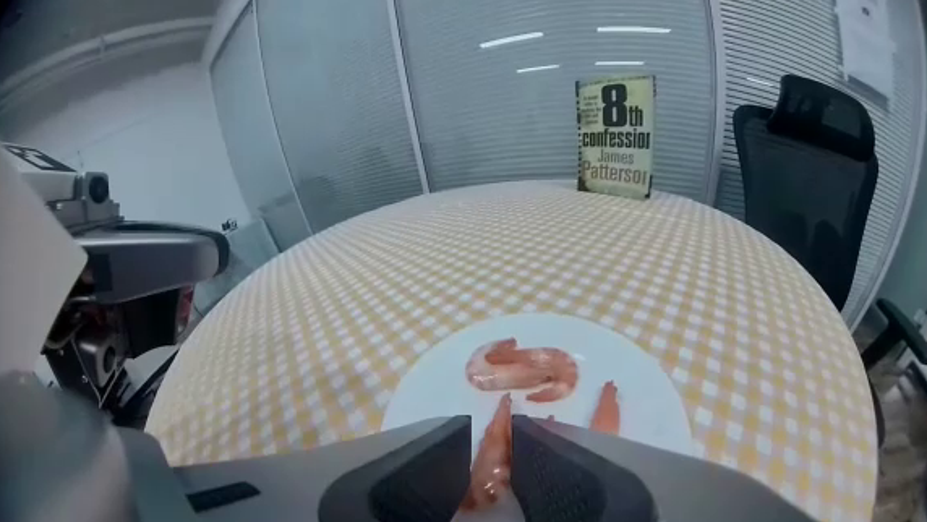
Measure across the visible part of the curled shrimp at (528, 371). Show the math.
Physical span ≈ 6.6 cm
Endpoints: (468, 360), (578, 381)
Span in pixels = √((578 - 468)² + (381 - 360)²) = 112 px
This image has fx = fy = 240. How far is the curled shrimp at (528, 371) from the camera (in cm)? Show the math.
Distance = focal length · physical span / span in pixels = 240 · 6.6 / 112 = 14.1 cm
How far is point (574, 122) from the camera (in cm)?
67.3
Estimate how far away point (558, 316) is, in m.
0.170
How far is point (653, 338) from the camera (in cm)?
14.8
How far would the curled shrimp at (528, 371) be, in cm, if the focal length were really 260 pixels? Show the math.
Distance = focal length · physical span / span in pixels = 260 · 6.6 / 112 = 15.3 cm
